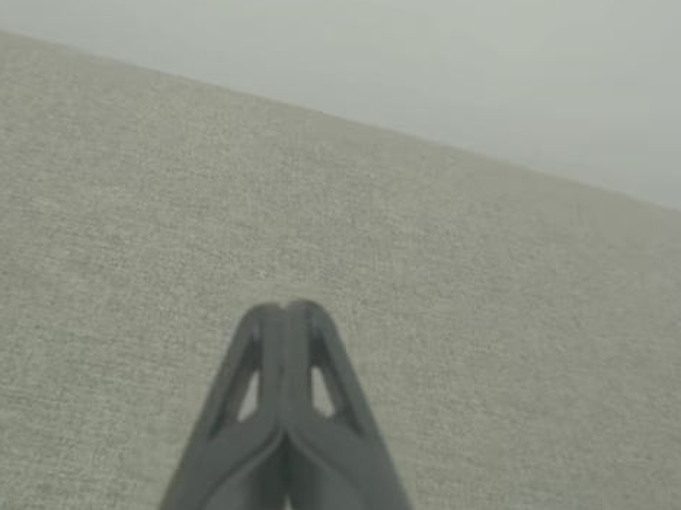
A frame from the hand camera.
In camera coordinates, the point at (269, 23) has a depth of 62.4 centimeters.
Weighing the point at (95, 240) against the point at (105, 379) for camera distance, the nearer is the point at (105, 379).
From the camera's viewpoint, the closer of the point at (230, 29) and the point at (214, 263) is the point at (214, 263).
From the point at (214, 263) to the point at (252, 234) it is 3.1 centimeters.
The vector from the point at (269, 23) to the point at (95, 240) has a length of 39.4 centimeters.
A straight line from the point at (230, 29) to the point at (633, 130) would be 38.7 centimeters long.
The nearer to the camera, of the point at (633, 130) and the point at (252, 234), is the point at (252, 234).
